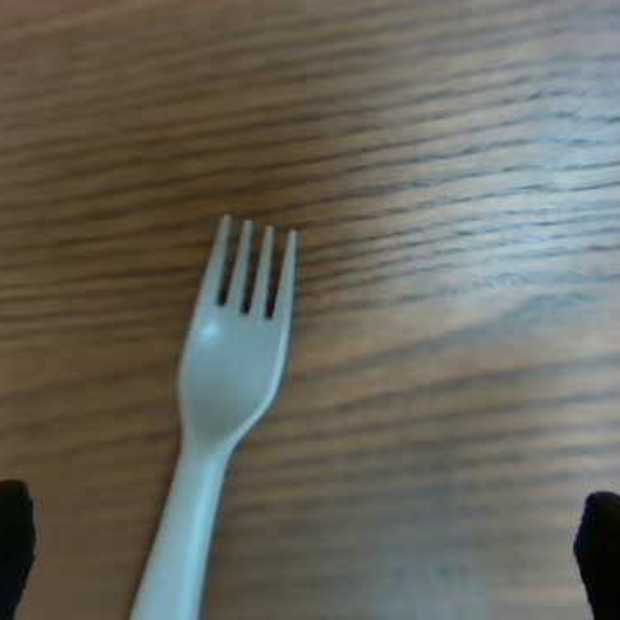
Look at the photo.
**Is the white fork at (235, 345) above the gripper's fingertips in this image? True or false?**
true

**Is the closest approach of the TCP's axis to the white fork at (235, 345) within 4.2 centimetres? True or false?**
true

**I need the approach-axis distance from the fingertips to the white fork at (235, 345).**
~5.7 centimetres

